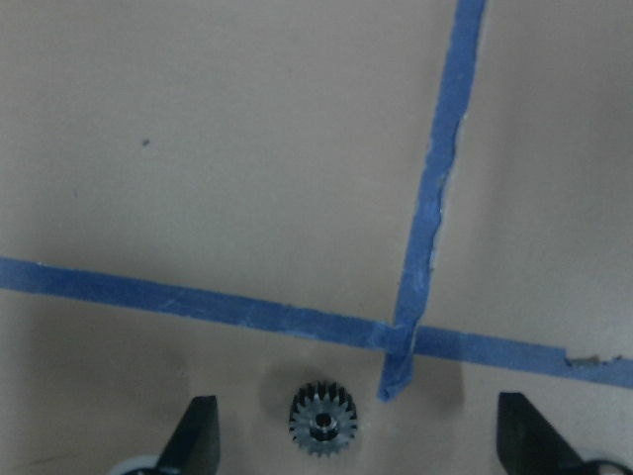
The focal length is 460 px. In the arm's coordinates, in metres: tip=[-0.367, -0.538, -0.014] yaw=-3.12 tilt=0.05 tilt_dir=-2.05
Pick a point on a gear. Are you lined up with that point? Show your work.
Gear: at (321, 423)
Going straight down, the gripper lands at: (354, 403)
Offset right in the picture ≈ -0.011 m
Offset up in the picture ≈ -0.001 m
Picture right, in the arm's axes = (cos(yaw), sin(yaw)) = (cos(-3.12), sin(-3.12)) = (-1.000, -0.022)
Picture up, in the arm's axes = (-sin(yaw), cos(yaw)) = (0.022, -1.000)
Move = offset right × picture right + offset up × picture up = -0.011 × (-1.000, -0.022) + (-0.001) × (0.022, -1.000) = (0.011, 0.001) m
Target = tip + move = (-0.367, -0.538) + (0.011, 0.001) = (-0.356, -0.537) m
Length of the move = √(0.011² + 0.001²) = 0.011 m
Lined up (within 0.02 m)? 0.011 < 0.02, so yes
